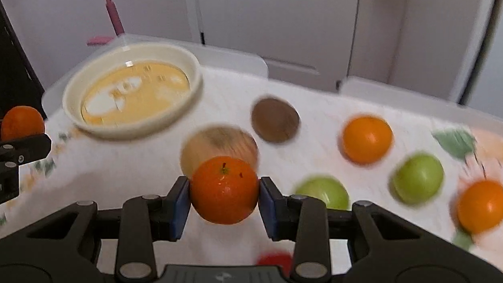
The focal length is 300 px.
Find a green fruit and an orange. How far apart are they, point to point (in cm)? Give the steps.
Green fruit: pixel (417, 180), depth ≈ 23.3 cm
Orange: pixel (223, 187), depth ≈ 12.3 cm
Gap in the image plane ≈ 18.7 cm
Depth gap = 23.3 − 12.3 = 11.0 cm
Total distance = √(gap in the image plane² + depth gap²) = √(18.7² + 11.0²) = 21.7 cm
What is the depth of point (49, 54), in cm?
84.1
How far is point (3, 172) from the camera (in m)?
0.127
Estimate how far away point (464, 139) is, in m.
0.296
